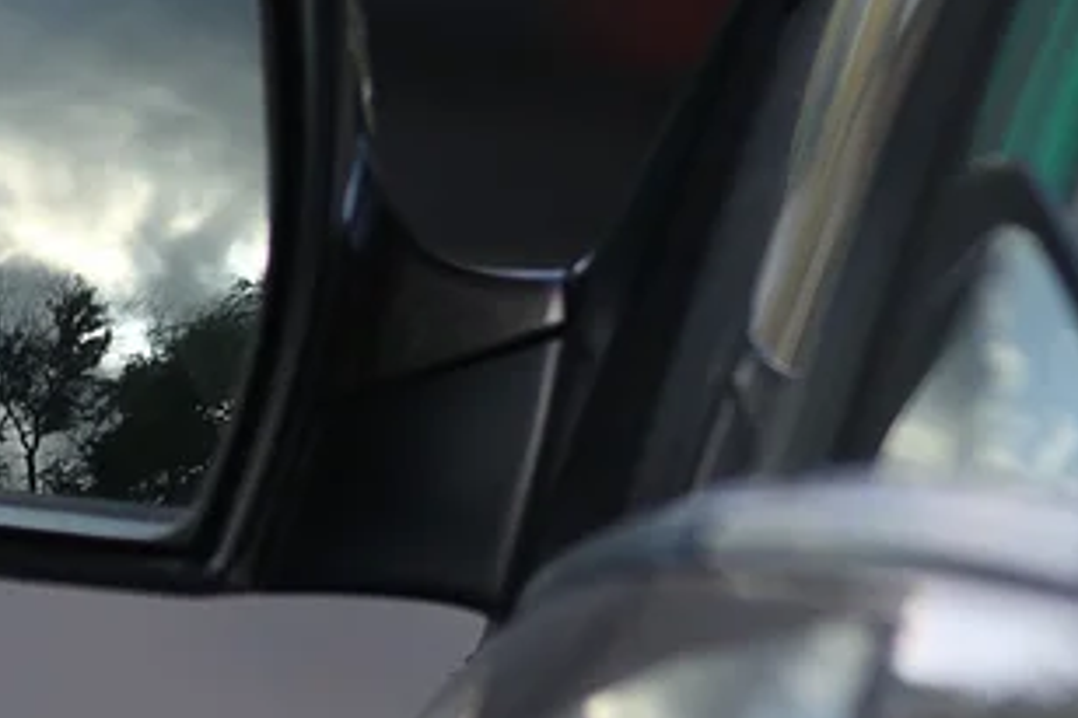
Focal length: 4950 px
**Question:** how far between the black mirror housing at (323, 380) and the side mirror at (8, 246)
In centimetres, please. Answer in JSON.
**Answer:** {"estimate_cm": 8.5}

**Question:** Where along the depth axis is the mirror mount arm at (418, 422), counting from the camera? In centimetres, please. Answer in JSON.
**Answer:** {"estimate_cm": 120.9}

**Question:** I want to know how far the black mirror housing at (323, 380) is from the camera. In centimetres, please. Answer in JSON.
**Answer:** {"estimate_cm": 119.6}

